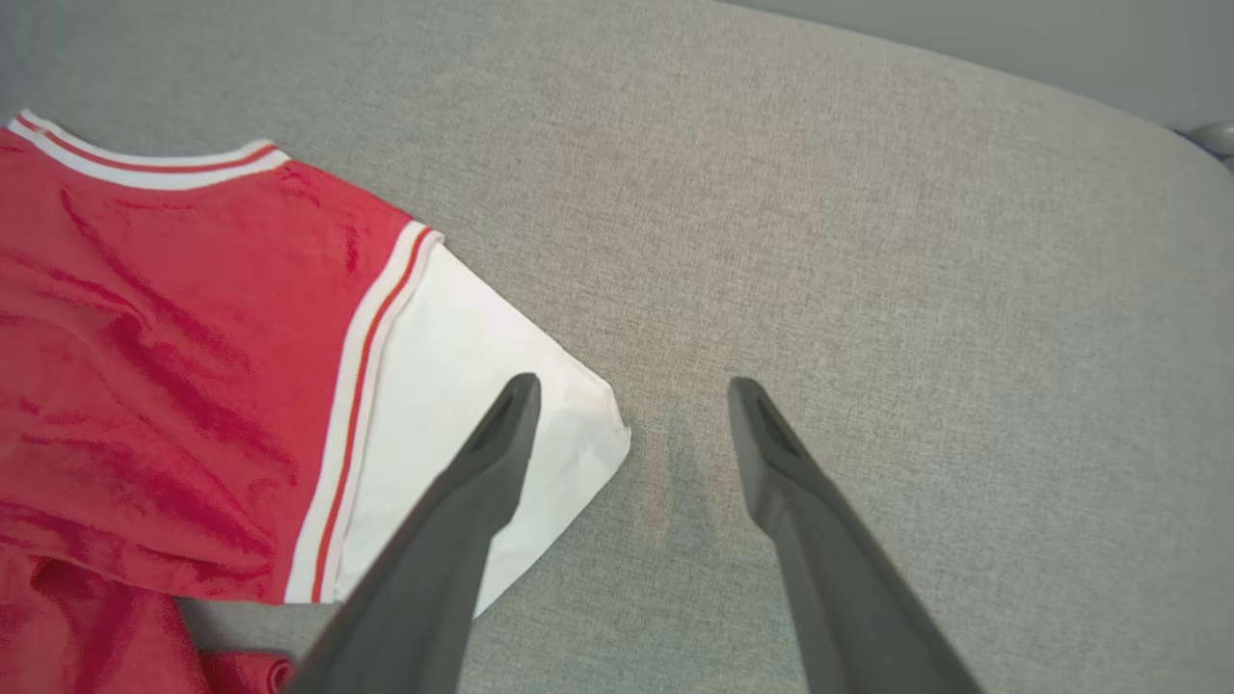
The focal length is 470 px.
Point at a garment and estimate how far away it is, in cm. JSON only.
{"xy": [263, 353], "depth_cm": 20.2}
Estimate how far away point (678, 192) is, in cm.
22.1
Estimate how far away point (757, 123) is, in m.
0.23
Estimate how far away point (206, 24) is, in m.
0.24
